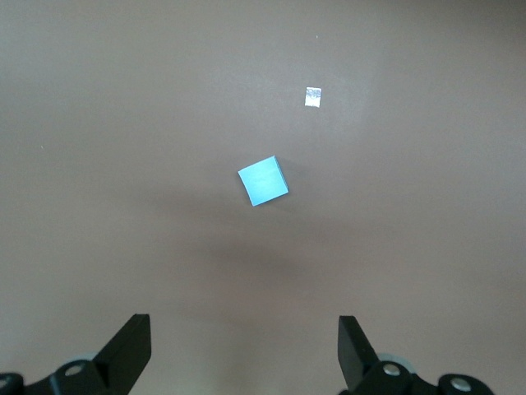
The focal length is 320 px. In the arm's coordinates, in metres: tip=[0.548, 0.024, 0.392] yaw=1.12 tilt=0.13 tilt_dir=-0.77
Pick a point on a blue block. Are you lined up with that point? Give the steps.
Blue block: pixel (264, 180)
Where the gripper would land: (267, 195)
Error right in the image ~ -0.006 m
Error up in the image ~ 0.023 m
Image right, in the arm's axes = (cos(yaw), sin(yaw)) = (cos(1.12), sin(1.12)) = (0.436, 0.900)
Image up, in the arm's axes = (-sin(yaw), cos(yaw)) = (-0.900, 0.436)
Move = error right * image right + error up * image up = -0.006 * (0.436, 0.900) + 0.023 * (-0.900, 0.436) = (-0.023, 0.005) m
Goal = tip + move = (0.548, 0.024) + (-0.023, 0.005) = (0.525, 0.029) m
Distance to move = sqrt((-0.023)**2 + 0.005**2) = 0.024 m
Lined up (within 0.02 m)? 0.024 >= 0.02, so no
